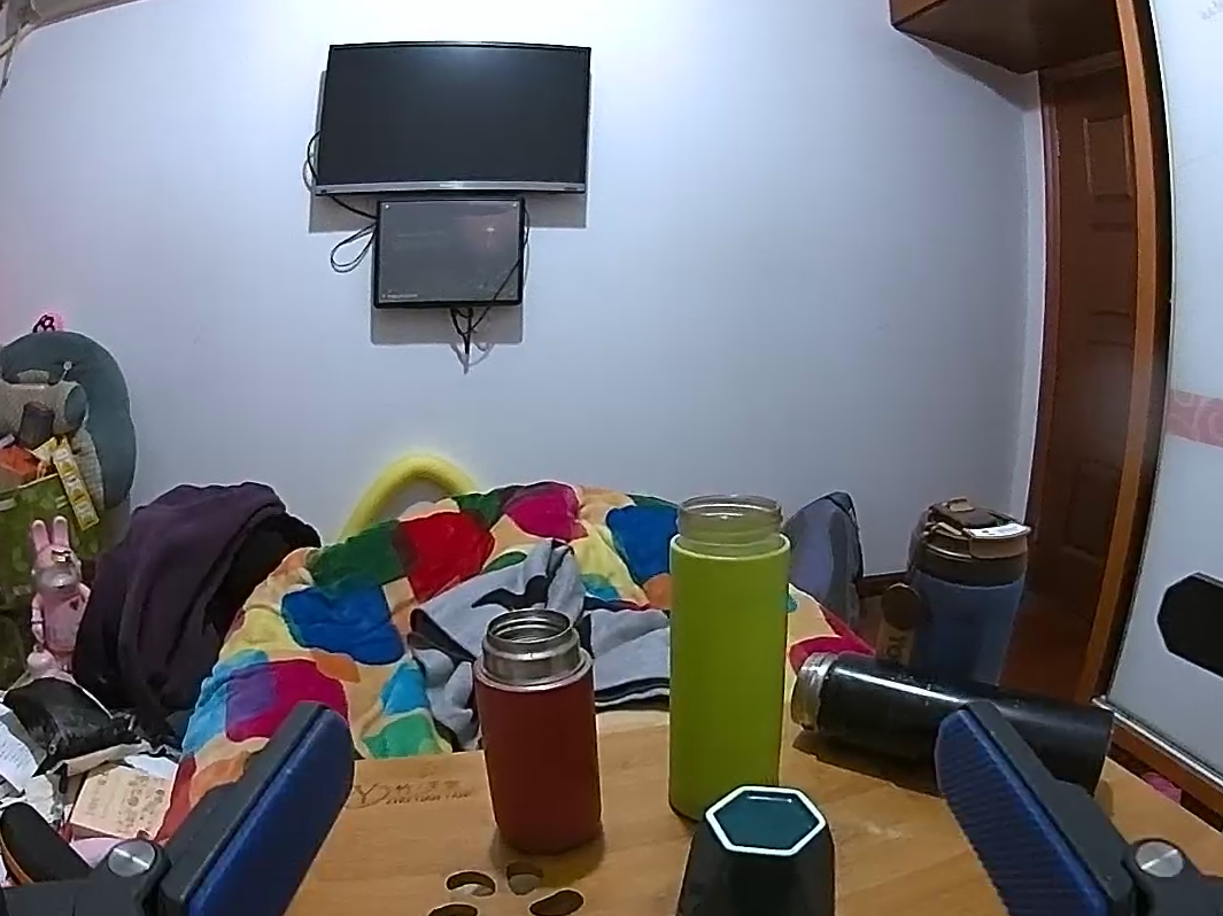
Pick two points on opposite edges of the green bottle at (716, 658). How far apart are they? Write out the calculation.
Real size: about 6.0 cm
Edges: (670, 658), (784, 658)
Size in pixels = 784 - 670 = 114 px
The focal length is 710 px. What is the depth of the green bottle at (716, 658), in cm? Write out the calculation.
Distance = focal length * real size / size in pixels = 710 * 6.0 / 114 = 37.4 cm
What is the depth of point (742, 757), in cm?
36.8
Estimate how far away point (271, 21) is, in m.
1.465
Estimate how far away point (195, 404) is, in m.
1.687
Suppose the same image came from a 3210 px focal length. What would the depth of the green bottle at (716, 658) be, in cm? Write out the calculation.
Distance = focal length * real size / size in pixels = 3210 * 6.0 / 114 = 168.9 cm
